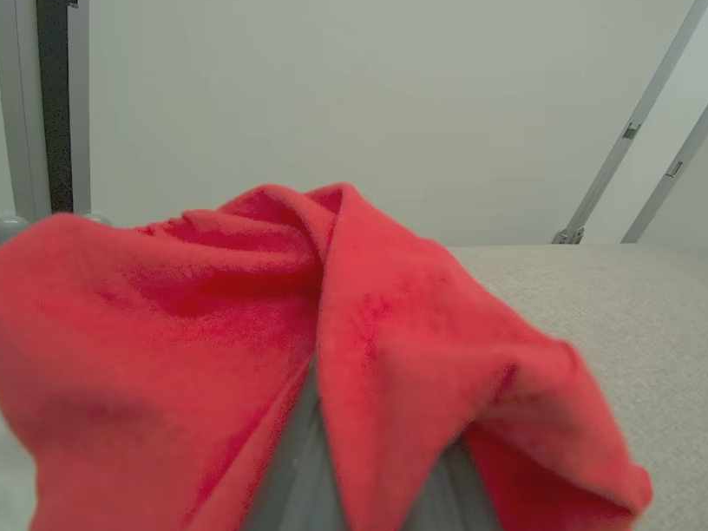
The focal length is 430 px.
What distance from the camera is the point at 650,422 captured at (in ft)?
0.827

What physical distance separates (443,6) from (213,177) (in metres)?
0.399

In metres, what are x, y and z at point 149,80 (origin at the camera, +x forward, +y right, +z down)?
(0.471, -0.223, -0.202)

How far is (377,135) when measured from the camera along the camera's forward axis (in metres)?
0.664

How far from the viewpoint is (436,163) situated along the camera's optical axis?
76.4 cm

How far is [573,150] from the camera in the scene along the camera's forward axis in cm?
95.1

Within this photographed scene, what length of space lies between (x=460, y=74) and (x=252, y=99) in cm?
33.9

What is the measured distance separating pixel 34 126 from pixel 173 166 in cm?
14.3

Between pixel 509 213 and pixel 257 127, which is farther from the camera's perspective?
pixel 509 213

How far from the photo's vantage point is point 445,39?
620 mm

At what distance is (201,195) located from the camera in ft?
1.903

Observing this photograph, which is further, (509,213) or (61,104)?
(509,213)

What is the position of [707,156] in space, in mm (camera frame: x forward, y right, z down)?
(745, 658, -204)

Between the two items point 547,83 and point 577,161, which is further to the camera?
point 577,161

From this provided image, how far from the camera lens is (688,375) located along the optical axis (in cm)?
30.7

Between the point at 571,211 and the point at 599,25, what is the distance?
49.0 centimetres

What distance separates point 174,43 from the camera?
46.3 cm

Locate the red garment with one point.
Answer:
[170,331]
